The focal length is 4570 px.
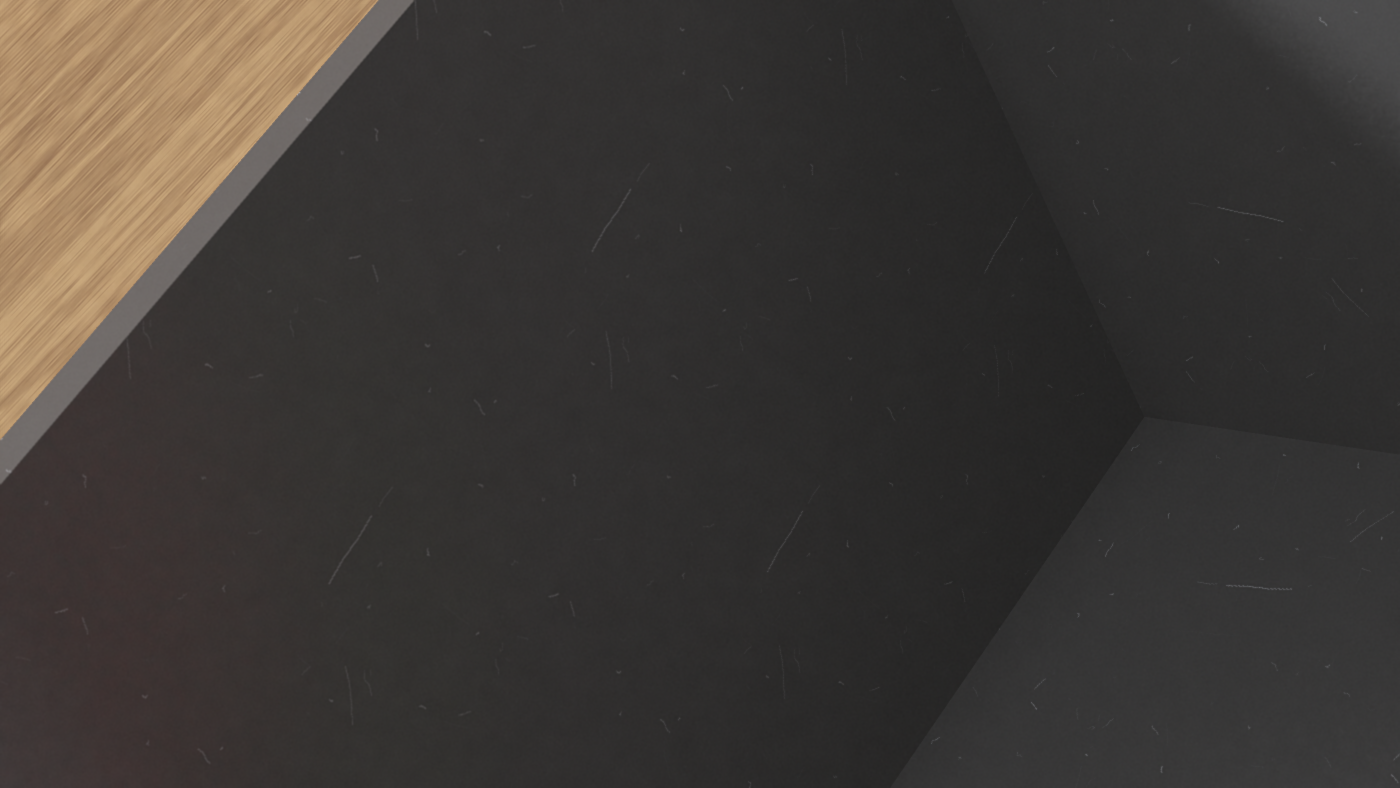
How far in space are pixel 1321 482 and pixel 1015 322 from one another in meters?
0.07

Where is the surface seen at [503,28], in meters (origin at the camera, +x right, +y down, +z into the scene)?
(-0.035, -0.065, 0.811)

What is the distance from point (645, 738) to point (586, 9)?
0.14m

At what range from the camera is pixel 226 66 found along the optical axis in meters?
1.25

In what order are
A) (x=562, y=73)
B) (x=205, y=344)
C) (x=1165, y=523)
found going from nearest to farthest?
(x=205, y=344) < (x=562, y=73) < (x=1165, y=523)

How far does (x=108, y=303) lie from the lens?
1.24 m

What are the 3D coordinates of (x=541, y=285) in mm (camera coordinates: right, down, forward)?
(-29, -20, 827)

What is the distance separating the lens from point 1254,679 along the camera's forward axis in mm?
907

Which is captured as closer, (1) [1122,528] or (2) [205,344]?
(2) [205,344]

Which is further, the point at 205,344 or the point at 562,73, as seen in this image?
the point at 562,73

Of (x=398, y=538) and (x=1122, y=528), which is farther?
(x=1122, y=528)

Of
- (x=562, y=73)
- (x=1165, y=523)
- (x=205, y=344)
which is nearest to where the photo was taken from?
(x=205, y=344)

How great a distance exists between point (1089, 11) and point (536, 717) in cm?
17.7

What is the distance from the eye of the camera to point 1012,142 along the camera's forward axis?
93.1cm

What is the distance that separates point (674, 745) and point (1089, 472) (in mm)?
138

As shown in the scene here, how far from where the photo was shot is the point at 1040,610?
947 mm

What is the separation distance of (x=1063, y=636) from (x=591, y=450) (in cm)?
14.0

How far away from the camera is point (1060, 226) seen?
94.5cm

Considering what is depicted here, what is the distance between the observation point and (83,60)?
1217 millimetres

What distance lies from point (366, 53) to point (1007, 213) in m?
0.19

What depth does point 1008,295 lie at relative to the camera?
0.94 meters

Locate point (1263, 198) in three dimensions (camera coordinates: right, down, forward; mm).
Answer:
(111, -39, 901)

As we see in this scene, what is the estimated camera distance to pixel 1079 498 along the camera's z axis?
0.96 metres
